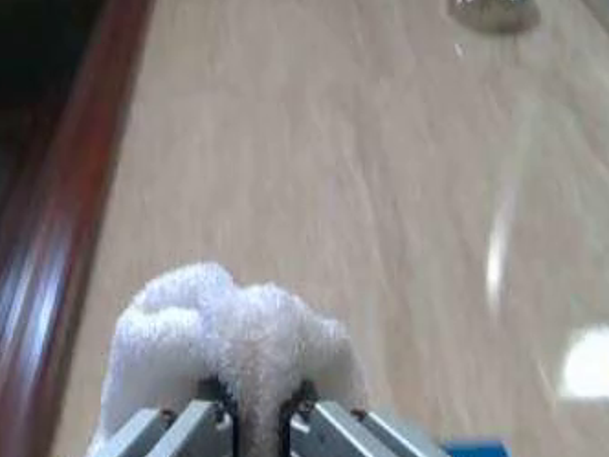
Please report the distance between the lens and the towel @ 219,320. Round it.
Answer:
8 inches
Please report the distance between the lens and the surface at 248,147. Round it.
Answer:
22 inches
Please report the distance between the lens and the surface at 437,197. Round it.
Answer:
20 inches
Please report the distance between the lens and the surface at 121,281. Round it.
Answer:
18 inches
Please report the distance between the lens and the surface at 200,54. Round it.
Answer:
27 inches
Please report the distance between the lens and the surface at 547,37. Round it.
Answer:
26 inches
